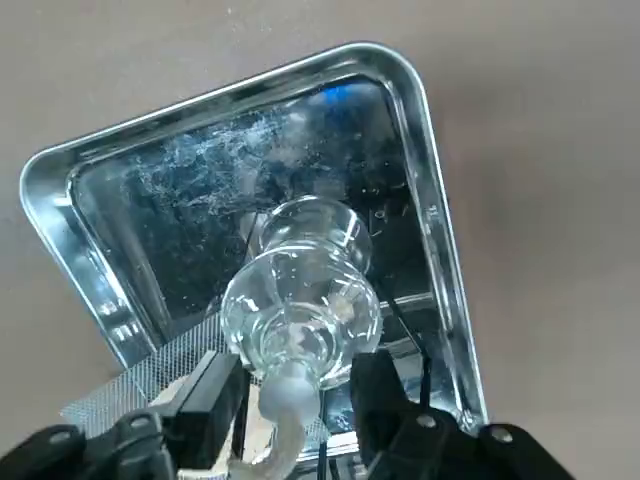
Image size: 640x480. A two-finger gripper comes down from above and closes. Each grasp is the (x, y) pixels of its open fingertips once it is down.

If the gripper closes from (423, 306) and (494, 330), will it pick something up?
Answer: Yes

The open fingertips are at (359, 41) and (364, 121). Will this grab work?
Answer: No

